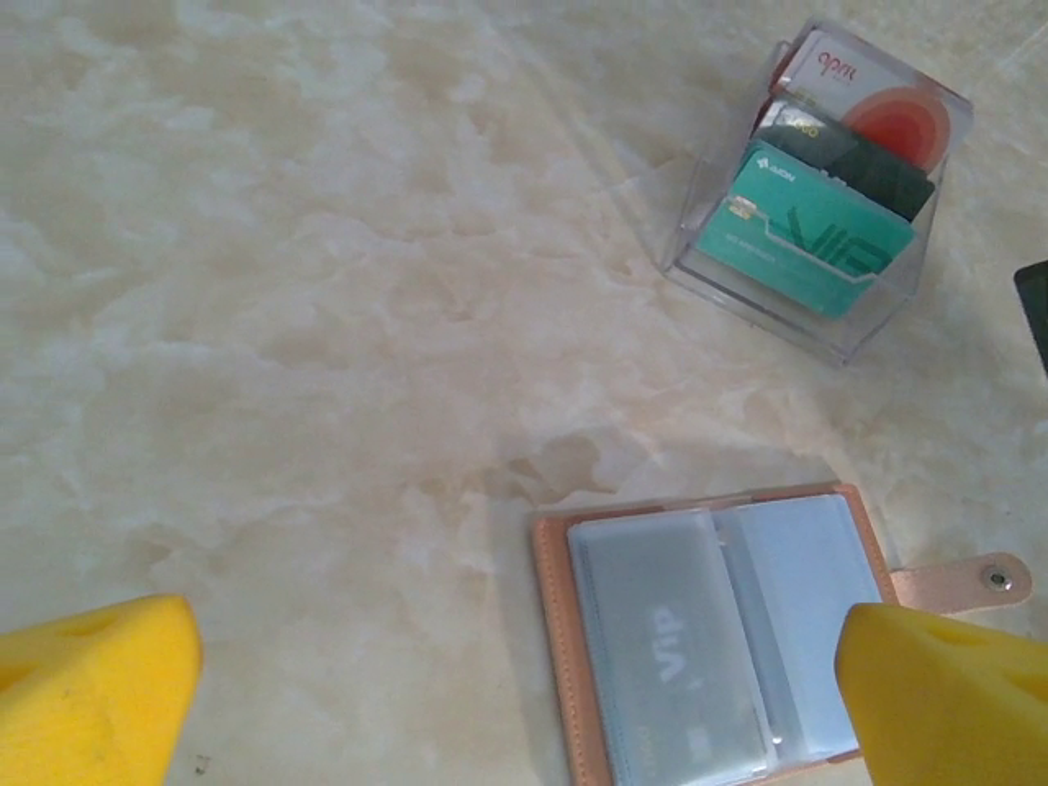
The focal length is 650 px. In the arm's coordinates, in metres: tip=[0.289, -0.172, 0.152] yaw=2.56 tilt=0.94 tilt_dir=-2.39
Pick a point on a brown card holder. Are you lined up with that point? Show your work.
Brown card holder: at (991, 580)
Spot straight below the gripper: (387, 675)
Offset right in the picture ≈ 0.249 m
Offset up in the picture ≈ 0.042 m
Picture right, in the arm's axes = (cos(yaw), sin(yaw)) = (cos(2.56), sin(2.56)) = (-0.836, 0.549)
Picture up, in the arm's axes = (-sin(yaw), cos(yaw)) = (-0.549, -0.836)
Move = offset right * picture right + offset up * picture up = 0.249 * (-0.836, 0.549) + 0.042 * (-0.549, -0.836) = (-0.231, 0.102) m
Goal = tip + move = (0.289, -0.172) + (-0.231, 0.102) = (0.058, -0.070) m
Length of the move = sqrt((-0.231)^2 + 0.102^2) = 0.253 m
Lined up (within 0.02 m)? 0.253 >= 0.02, so no
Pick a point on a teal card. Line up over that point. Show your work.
Teal card: at (788, 213)
Spot straight below the gripper: (387, 675)
Offset right in the picture ≈ 0.161 m
Offset up in the picture ≈ 0.201 m
Picture right, in the arm's axes = (cos(yaw), sin(yaw)) = (cos(2.56), sin(2.56)) = (-0.836, 0.549)
Picture up, in the arm's axes = (-sin(yaw), cos(yaw)) = (-0.549, -0.836)
Move = offset right * picture right + offset up * picture up = 0.161 * (-0.836, 0.549) + 0.201 * (-0.549, -0.836) = (-0.245, -0.080) m
Goal = tip + move = (0.289, -0.172) + (-0.245, -0.080) = (0.044, -0.252) m
Length of the move = sqrt((-0.245)^2 + (-0.080)^2) = 0.258 m
Already lined up (within 0.02 m)? 0.258 >= 0.02, so no
